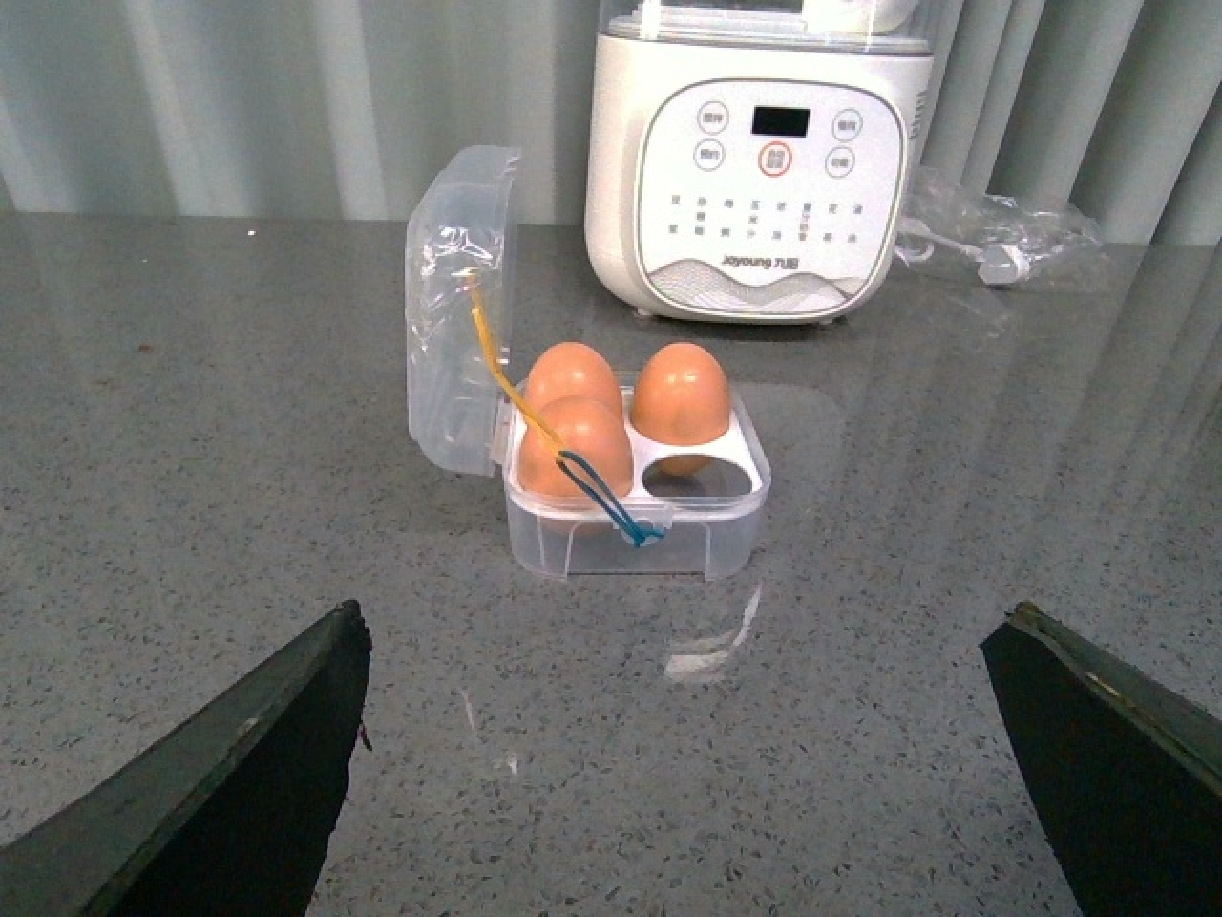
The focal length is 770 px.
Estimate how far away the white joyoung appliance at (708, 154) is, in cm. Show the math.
Real size ≈ 18.7 cm
Edge pixels: (591, 148), (907, 165)
Apparent size = √((907 - 591)² + (165 - 148)²) = 316 px
Depth = focal length × real size / apparent size = 770 × 18.7 / 316 = 45.6 cm
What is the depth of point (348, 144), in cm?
67.5
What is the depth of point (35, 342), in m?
0.451
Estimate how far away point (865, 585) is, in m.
0.295
